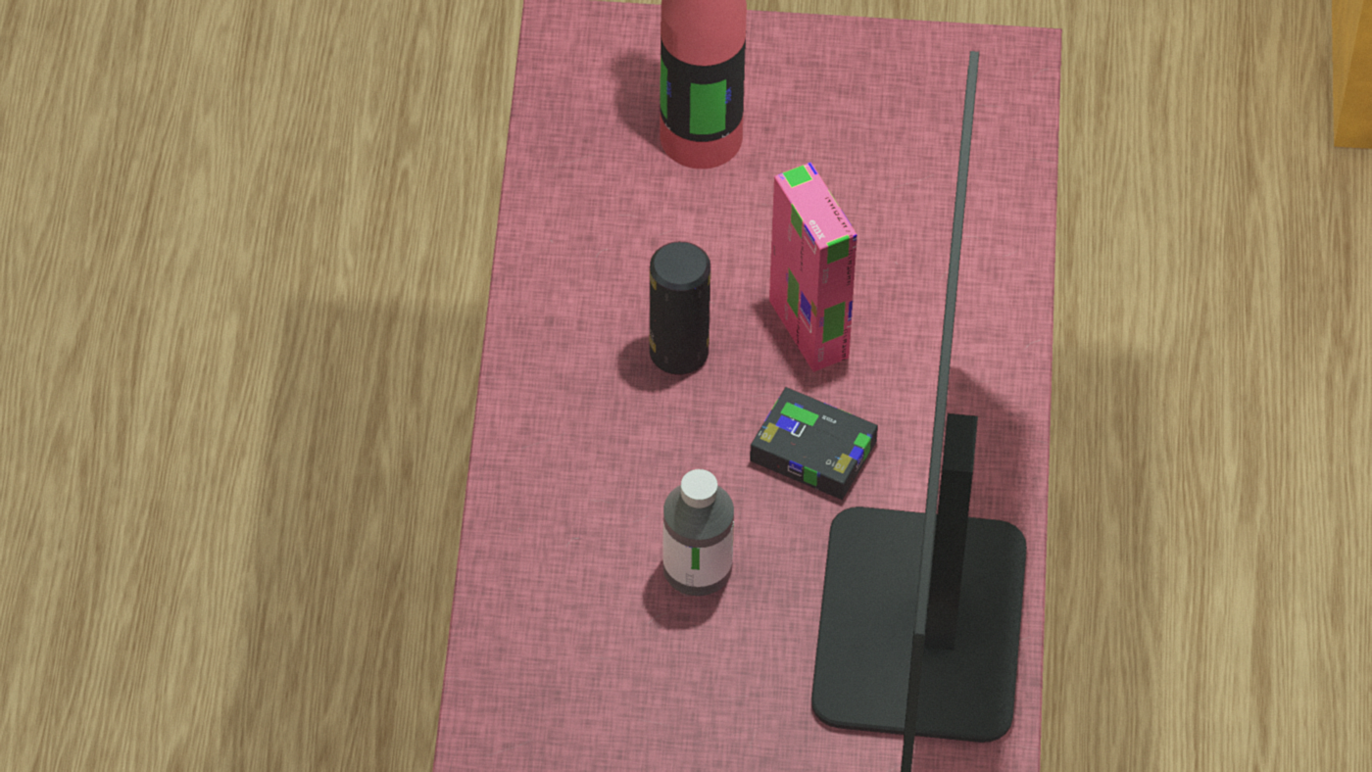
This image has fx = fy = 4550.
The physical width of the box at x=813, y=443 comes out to 0.09 m.
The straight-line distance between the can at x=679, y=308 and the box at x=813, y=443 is 0.17 m.
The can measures 0.05 m across.
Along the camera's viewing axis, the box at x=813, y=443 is 3.94 m out.
